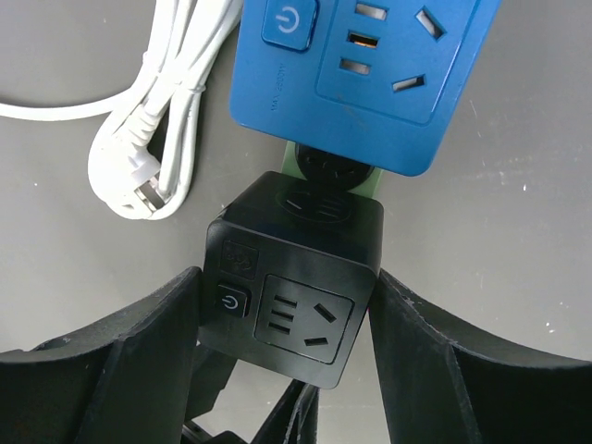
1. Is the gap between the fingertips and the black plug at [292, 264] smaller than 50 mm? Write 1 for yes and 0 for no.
1
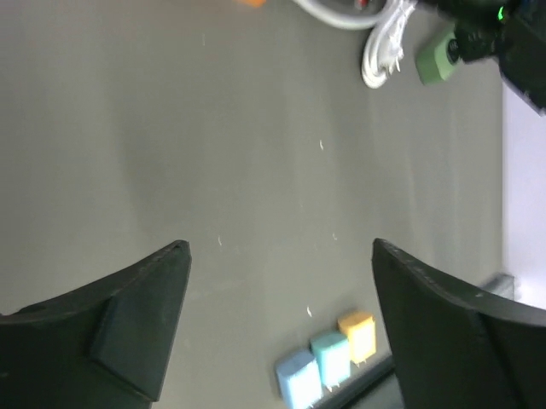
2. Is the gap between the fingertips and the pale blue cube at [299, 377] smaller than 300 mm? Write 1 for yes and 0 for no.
1
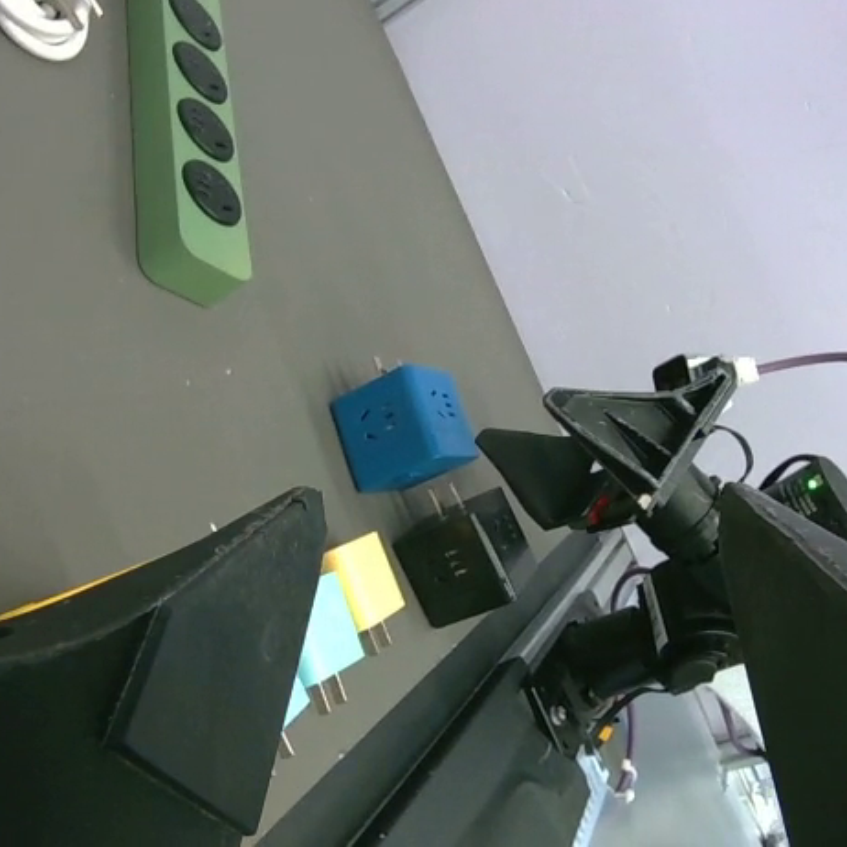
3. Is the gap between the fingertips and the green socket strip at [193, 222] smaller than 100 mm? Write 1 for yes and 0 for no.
0
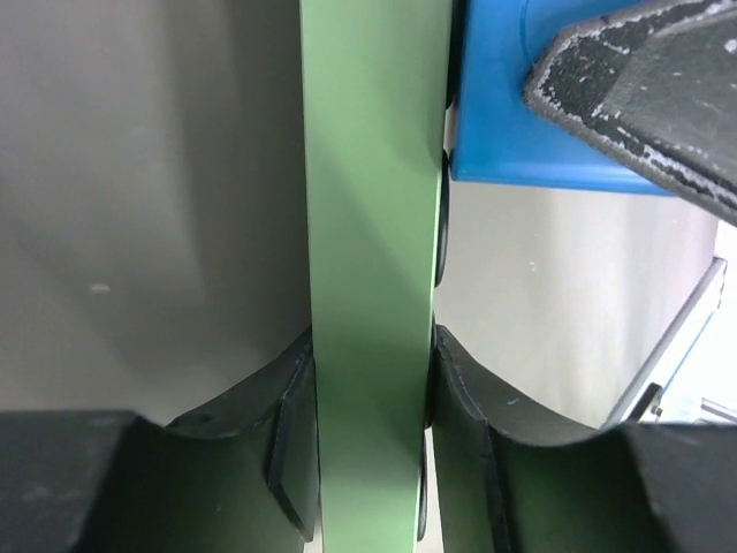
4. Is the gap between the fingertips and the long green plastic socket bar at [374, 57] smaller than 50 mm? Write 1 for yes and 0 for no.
0
